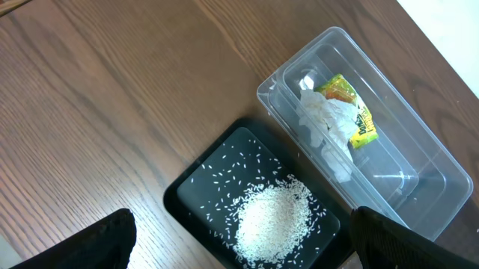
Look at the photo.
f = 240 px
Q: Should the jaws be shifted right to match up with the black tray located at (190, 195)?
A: Nope
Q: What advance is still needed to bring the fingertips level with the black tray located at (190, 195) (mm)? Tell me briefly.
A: Close to 237 mm.
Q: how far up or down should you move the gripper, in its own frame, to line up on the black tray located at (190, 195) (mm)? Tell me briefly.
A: Go 187 mm down.
